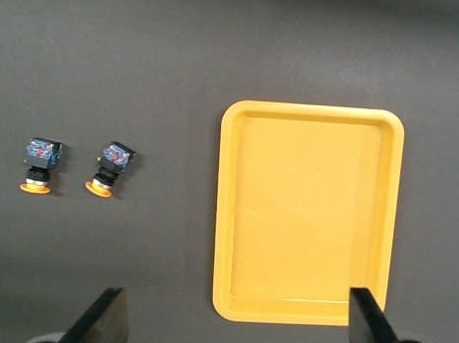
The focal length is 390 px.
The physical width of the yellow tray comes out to 266 mm.
